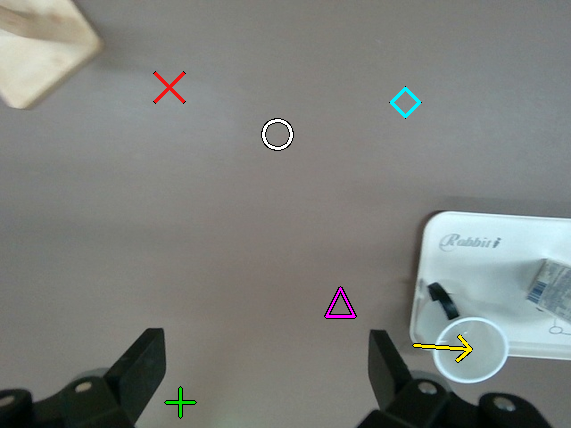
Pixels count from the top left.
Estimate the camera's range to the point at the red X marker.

47.7 cm

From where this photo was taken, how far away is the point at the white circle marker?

48.5 cm

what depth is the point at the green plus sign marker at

57.9 cm

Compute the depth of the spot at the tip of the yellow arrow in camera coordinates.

50.1 cm

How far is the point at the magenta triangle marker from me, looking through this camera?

53.3 cm

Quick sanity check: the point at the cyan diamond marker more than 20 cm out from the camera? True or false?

True

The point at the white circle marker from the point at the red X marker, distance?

16.4 cm

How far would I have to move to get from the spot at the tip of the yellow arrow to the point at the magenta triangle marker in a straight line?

19.9 cm

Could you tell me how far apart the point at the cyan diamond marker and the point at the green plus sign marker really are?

59.1 cm

